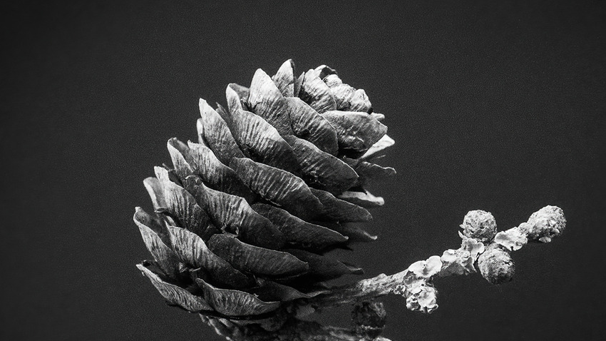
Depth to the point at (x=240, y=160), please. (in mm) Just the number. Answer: 97
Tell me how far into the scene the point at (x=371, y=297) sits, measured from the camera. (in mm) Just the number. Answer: 106
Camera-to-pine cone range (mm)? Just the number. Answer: 99
